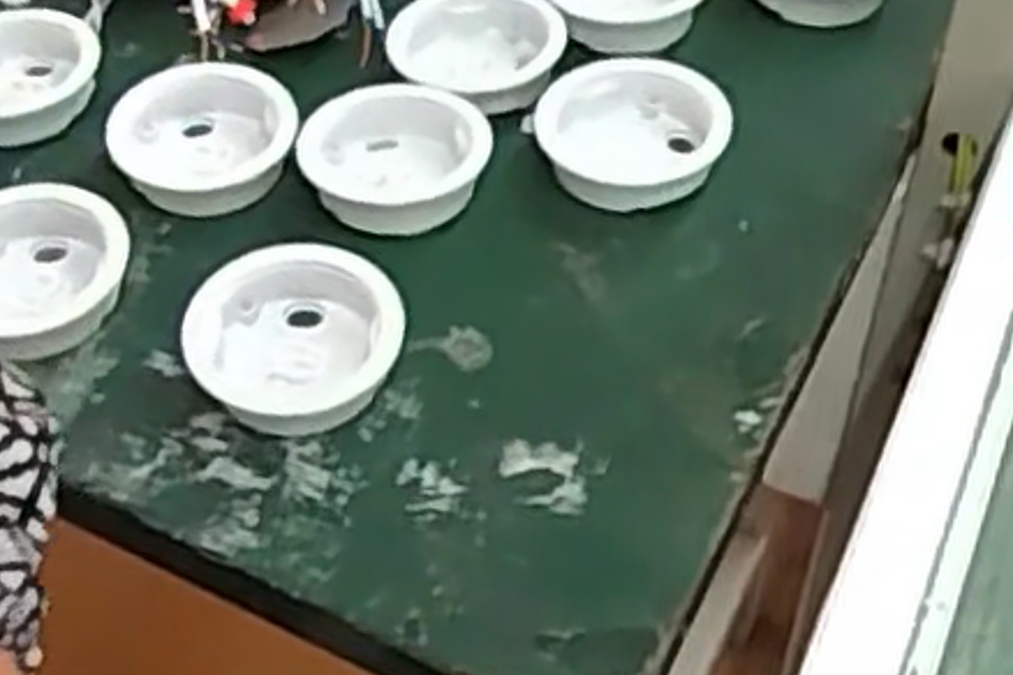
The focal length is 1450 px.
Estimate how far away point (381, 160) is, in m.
0.55
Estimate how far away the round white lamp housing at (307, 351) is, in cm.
49.6
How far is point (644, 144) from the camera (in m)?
0.56
